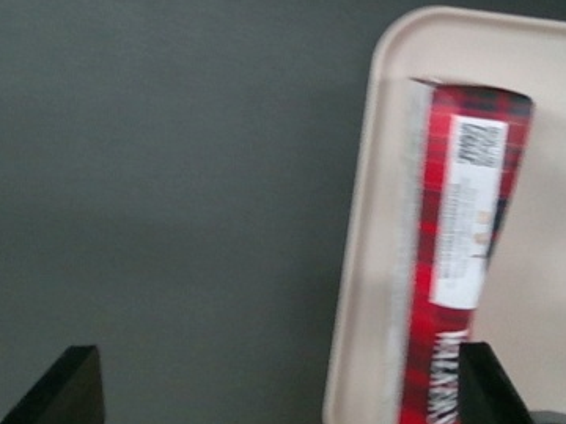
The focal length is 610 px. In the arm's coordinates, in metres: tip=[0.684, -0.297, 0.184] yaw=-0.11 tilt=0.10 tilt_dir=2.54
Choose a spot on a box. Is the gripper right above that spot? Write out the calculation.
Box: pixel (442, 396)
Going straight down, the gripper lands at: (324, 206)
Error right in the image ≈ 0.053 m
Error up in the image ≈ -0.054 m
Image right, in the arm's axes = (cos(yaw), sin(yaw)) = (cos(-0.11), sin(-0.11)) = (0.994, -0.110)
Image up, in the arm's axes = (-sin(yaw), cos(yaw)) = (0.110, 0.994)
Move = error right × image right + error up × image up = 0.053 × (0.994, -0.110) + (-0.054) × (0.110, 0.994) = (0.047, -0.060) m
Target = tip + move = (0.684, -0.297) + (0.047, -0.060) = (0.731, -0.357) m
Distance to move = √(0.047² + (-0.060)²) = 0.076 m
Lined up (within 0.02 m)? 0.076 ≥ 0.02, so no
